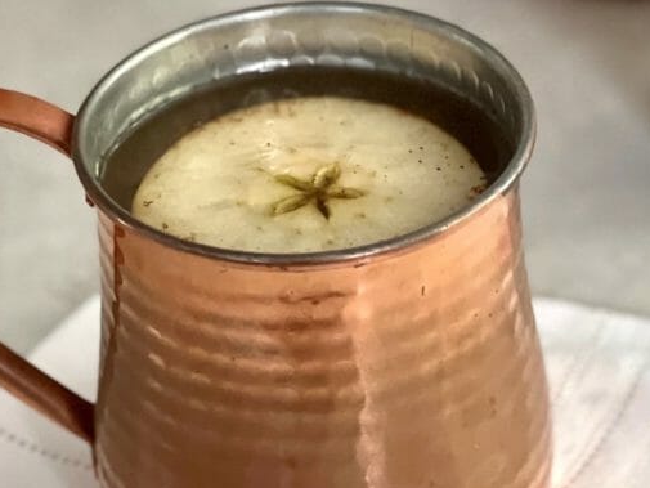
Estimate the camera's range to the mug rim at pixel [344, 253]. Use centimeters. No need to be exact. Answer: 40 cm
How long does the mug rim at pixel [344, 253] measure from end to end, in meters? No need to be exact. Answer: 0.09 m
